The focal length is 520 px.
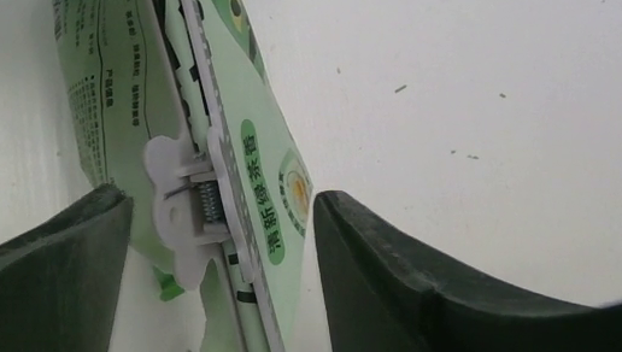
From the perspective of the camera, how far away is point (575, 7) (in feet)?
1.581

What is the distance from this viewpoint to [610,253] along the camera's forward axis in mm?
463

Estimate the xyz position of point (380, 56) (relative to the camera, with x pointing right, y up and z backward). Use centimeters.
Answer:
(5.0, 9.0, -39.4)

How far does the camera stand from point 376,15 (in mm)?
396

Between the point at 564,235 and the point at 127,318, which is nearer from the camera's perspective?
the point at 127,318

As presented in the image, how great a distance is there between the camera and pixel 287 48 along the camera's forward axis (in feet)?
1.190

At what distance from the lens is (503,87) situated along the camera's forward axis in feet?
1.438

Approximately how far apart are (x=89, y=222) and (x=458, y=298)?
0.249ft

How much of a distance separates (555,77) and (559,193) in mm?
97

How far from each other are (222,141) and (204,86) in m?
0.017

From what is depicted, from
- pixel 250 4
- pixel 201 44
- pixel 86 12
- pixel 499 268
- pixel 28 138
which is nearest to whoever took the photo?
pixel 201 44

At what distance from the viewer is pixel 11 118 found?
28.3 cm

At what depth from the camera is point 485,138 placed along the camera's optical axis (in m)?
0.425

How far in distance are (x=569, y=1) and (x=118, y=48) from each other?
1.356 ft

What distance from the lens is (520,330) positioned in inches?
2.01

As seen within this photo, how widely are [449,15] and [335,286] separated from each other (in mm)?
354

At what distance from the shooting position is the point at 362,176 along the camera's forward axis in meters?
0.377

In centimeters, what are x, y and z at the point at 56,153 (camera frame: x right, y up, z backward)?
(-15.2, 1.3, -29.2)

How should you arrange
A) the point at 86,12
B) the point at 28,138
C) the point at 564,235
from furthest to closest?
the point at 564,235 → the point at 28,138 → the point at 86,12

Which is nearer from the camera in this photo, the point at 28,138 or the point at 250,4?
the point at 28,138

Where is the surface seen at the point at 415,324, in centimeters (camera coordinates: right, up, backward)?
(1.4, -2.0, -7.5)

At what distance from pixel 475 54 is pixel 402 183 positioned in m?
0.128

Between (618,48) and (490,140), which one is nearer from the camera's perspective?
(490,140)
